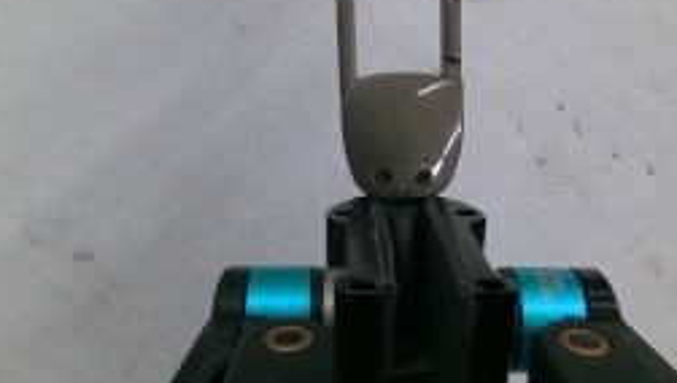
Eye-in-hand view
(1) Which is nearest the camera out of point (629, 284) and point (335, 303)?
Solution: Point (335, 303) is in front.
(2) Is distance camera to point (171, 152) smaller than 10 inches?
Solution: Yes.
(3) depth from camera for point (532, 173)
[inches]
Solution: 7.7 inches or so.
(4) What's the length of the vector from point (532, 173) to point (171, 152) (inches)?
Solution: Roughly 4.6 inches.
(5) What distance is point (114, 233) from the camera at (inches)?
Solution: That's 6.8 inches.
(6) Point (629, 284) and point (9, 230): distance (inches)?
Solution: Close to 7.7 inches.
